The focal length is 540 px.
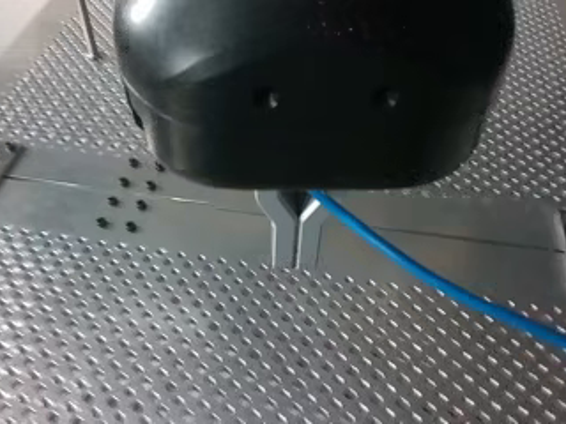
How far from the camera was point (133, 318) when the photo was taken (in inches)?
18.01

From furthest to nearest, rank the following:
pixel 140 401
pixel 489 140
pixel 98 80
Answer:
pixel 98 80 → pixel 489 140 → pixel 140 401

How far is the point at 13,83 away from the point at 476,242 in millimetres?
589

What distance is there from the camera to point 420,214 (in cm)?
55.1

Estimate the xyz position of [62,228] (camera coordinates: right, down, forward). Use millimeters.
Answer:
(-218, 17, 522)

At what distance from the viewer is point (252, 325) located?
45.7 centimetres

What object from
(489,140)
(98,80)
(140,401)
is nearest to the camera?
(140,401)

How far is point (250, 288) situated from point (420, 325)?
0.150m

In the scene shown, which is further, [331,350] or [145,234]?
[145,234]

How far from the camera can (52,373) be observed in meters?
0.421

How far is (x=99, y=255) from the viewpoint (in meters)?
0.502

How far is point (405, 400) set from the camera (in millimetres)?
419

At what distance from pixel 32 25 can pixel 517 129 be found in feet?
2.216

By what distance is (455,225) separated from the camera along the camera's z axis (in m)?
0.542

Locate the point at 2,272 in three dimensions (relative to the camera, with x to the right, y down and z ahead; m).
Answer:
(-0.259, 0.056, 0.485)

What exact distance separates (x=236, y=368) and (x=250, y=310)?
0.056 m

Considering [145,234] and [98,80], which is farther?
[98,80]

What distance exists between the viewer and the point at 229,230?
0.528 meters

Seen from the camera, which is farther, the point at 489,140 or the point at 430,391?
the point at 489,140

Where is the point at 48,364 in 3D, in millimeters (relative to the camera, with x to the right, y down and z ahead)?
(-191, 125, 427)

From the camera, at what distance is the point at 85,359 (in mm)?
430

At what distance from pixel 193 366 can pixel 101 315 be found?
97mm
